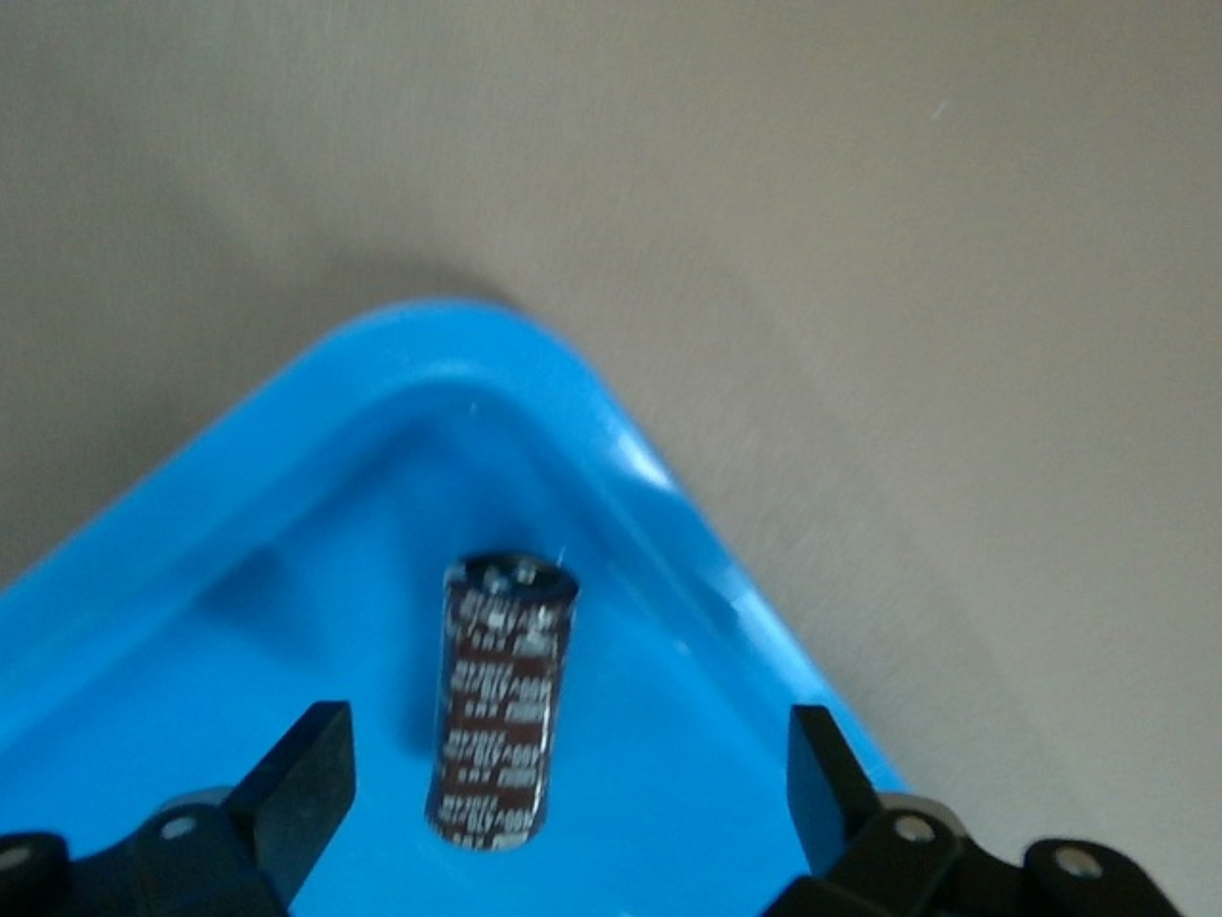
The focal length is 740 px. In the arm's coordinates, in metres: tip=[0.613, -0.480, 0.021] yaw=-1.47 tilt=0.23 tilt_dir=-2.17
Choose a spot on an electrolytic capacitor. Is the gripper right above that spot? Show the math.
Electrolytic capacitor: pixel (506, 600)
Going straight down, the gripper lands at: (559, 691)
Gap right in the image ≈ -0.012 m
Gap up in the image ≈ 0.037 m
Image right, in the arm's axes = (cos(yaw), sin(yaw)) = (cos(-1.47), sin(-1.47)) = (0.101, -0.995)
Image up, in the arm's axes = (-sin(yaw), cos(yaw)) = (0.995, 0.101)
Move = gap right * image right + gap up * image up = -0.012 * (0.101, -0.995) + 0.037 * (0.995, 0.101) = (0.036, 0.016) m
Goal = tip + move = (0.613, -0.480) + (0.036, 0.016) = (0.649, -0.464) m
Distance to move = sqrt(0.036^2 + 0.016^2) = 0.039 m
Lined up (within 0.02 m)? 0.039 >= 0.02, so no
